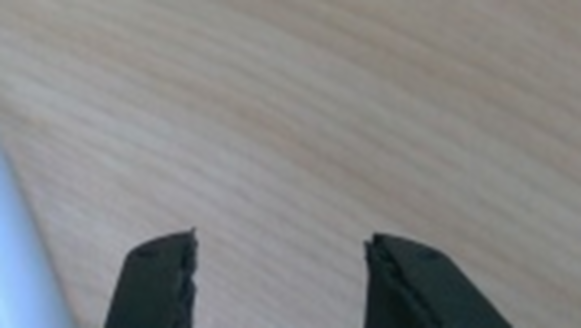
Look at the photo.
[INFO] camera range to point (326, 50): 0.199 metres
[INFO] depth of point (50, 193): 0.169 metres
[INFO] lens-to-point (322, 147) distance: 0.184 metres
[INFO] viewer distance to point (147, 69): 0.189 metres
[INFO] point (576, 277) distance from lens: 0.176 metres
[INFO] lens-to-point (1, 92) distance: 0.181 metres
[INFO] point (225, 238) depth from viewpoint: 0.169 metres
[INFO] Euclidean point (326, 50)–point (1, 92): 0.088 metres
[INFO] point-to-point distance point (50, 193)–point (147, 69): 0.043 metres
